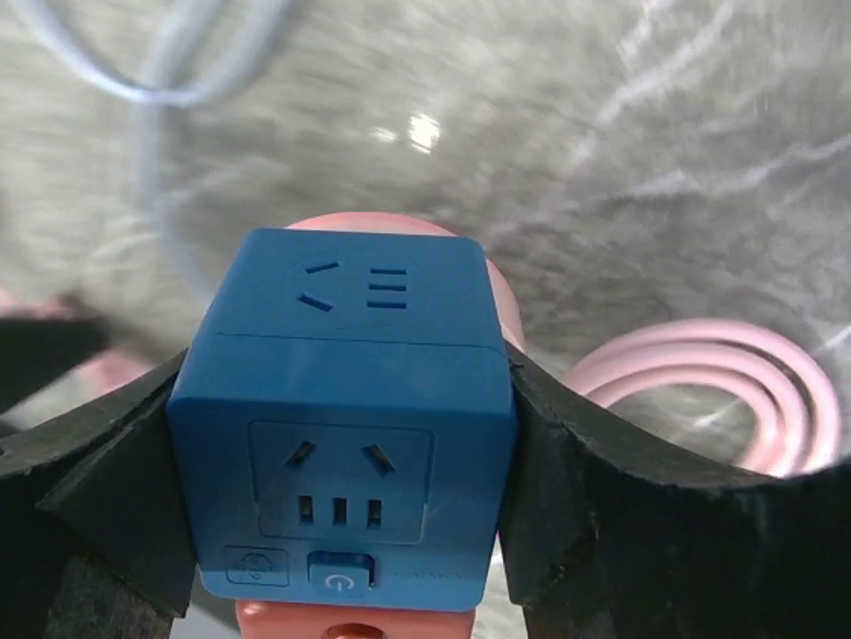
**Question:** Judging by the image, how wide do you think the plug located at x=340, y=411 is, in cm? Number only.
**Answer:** 5.6

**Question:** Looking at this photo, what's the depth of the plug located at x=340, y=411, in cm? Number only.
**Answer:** 9.5

